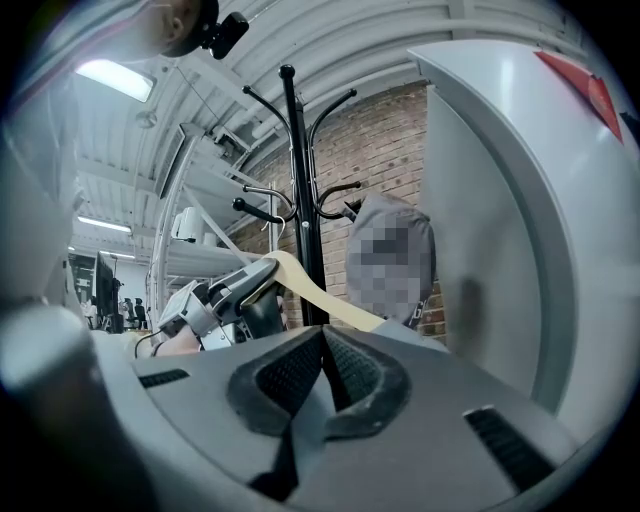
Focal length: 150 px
### What's the z-distance of pixel (436, 201) from the camera in inches?
Roughly 13 inches.

### I'm trying to tell which is farther from the camera, pixel (375, 237) or the rack near (298, 200).
The rack near (298, 200) is deeper.

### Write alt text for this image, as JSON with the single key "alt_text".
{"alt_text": "Wide-angle gripper view of a black coat stand by a brick wall, with a wooden hanger and a grey item hanging nearby."}

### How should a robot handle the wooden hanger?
Grip it firmly on its wooden body and keep it level so the hook doesn't snag on the stand.

### Please compute the straight-line distance between pixel (251, 327) and the rack near (298, 200). Measure in inches.
Just about 9 inches.

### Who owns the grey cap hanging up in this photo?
The photo can't show who owns the cap.

